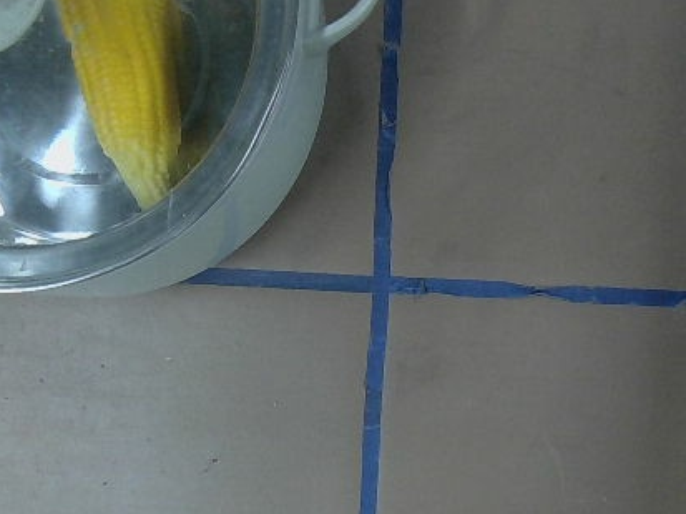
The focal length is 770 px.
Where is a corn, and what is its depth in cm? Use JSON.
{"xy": [122, 22], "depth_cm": 34.5}
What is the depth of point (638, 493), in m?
0.464
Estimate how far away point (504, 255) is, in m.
0.448
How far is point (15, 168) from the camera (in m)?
0.400
